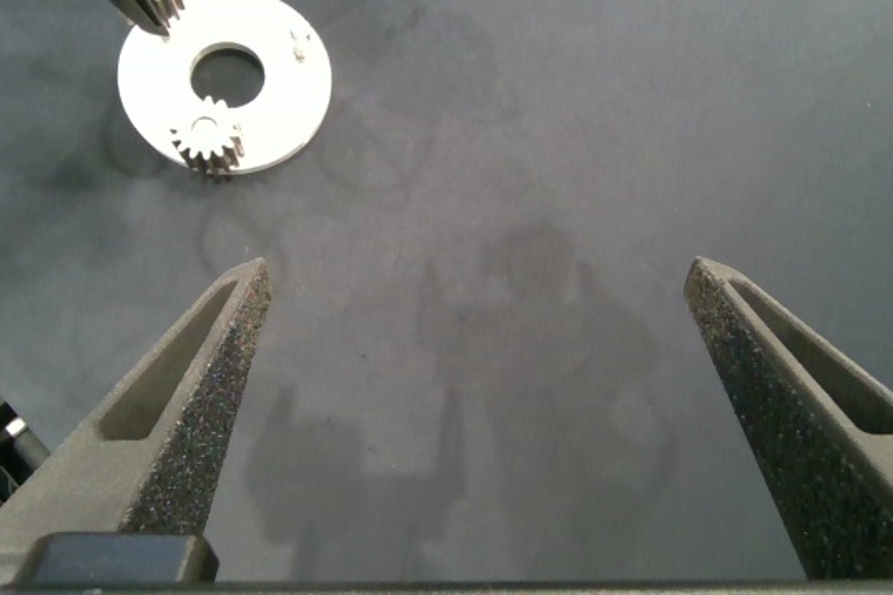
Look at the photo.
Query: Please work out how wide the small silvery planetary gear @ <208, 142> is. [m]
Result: 0.042
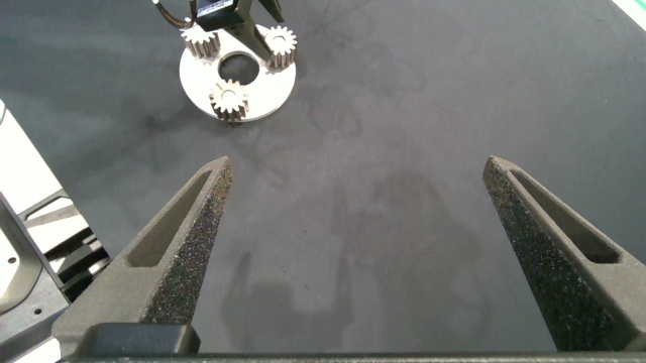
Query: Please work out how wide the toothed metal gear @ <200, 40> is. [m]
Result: 0.038
